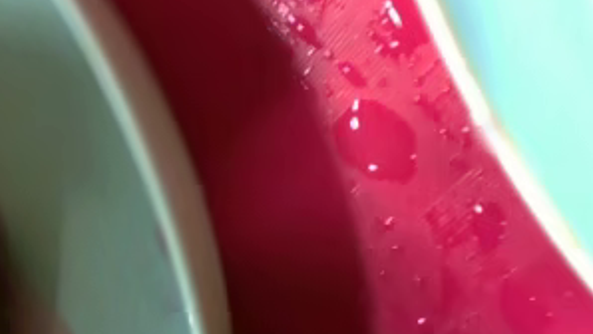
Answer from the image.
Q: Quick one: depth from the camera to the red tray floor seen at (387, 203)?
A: around 0.083m
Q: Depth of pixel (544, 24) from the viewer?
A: around 0.074m
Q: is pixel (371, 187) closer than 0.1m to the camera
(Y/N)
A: Y
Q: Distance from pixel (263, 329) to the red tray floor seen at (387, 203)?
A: around 0.027m
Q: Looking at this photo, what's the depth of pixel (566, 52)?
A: around 0.074m
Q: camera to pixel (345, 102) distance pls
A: around 0.082m
